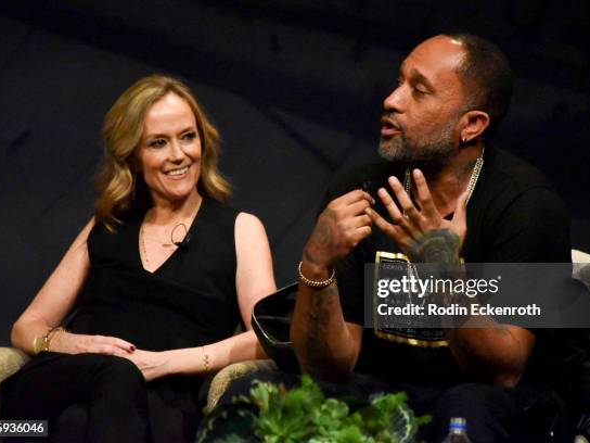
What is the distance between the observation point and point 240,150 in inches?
344

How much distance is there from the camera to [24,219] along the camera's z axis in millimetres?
8754

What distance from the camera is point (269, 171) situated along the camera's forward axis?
8.75 m

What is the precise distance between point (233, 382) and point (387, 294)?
1.94 feet

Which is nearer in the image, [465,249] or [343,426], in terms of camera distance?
[343,426]

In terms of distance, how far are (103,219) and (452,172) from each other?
1364 mm

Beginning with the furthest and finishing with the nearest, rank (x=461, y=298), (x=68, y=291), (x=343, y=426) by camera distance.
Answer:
1. (x=68, y=291)
2. (x=461, y=298)
3. (x=343, y=426)

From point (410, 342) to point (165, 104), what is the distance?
1386mm

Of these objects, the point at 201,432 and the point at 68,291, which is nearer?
the point at 201,432

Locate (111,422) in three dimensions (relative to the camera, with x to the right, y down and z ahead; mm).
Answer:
(-478, 523, 6498)

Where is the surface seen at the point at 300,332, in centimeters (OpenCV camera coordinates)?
(2, 29, 646)

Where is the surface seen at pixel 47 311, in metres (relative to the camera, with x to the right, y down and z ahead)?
(-0.75, 0.27, 7.61)

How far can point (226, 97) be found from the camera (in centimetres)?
872

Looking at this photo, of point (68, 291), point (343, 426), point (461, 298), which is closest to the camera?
point (343, 426)

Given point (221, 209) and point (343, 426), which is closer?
point (343, 426)

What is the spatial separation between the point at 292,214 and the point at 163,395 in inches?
72.2

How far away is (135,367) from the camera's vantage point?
6.81m

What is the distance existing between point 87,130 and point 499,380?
2.78 meters

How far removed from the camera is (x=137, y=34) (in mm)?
8705

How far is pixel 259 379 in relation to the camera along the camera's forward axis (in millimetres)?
6356

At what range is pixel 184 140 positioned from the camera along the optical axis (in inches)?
299

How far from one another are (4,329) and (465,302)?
293 cm

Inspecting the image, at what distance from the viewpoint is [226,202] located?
25.8 ft
